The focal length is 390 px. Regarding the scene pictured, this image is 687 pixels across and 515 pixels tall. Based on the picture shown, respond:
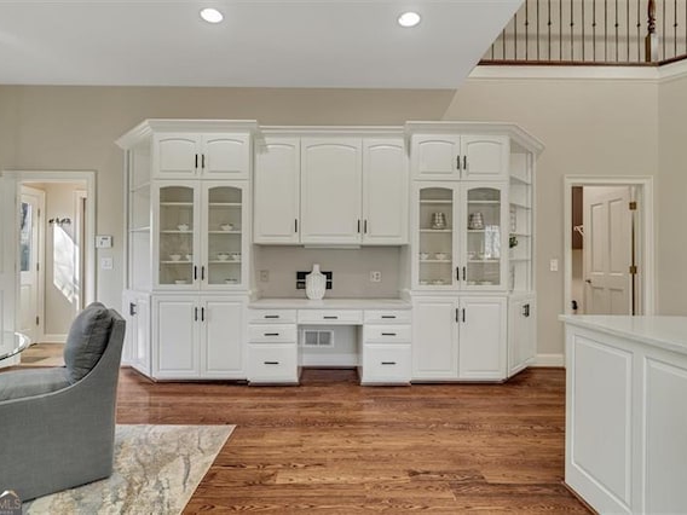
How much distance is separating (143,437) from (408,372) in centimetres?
225

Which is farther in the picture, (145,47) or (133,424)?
(145,47)

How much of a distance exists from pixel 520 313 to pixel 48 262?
6052 millimetres

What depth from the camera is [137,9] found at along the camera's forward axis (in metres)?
2.93

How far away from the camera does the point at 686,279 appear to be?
4.30 meters

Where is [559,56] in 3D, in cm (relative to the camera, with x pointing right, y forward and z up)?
(266, 489, 248)

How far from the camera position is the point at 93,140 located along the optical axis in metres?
4.24

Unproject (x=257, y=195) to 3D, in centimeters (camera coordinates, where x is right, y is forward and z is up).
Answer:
(-86, 386, 62)

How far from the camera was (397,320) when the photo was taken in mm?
3731

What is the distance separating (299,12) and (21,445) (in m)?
3.25

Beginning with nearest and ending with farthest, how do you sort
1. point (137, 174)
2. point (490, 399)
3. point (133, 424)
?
point (133, 424) → point (490, 399) → point (137, 174)

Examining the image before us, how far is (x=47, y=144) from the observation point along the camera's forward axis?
4227mm

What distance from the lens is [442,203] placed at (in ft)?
12.8

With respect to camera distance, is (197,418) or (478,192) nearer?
(197,418)

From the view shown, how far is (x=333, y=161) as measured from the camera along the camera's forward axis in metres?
3.90

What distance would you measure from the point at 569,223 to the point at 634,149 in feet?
3.68

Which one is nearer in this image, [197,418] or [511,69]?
[197,418]

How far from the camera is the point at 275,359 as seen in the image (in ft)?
12.1

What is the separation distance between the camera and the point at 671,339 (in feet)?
4.92

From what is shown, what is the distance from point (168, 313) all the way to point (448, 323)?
265 cm

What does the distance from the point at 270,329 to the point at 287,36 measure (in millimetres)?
2594

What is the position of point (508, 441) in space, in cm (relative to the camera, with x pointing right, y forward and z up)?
(110, 263, -123)

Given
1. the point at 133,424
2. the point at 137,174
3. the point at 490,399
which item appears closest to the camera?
the point at 133,424
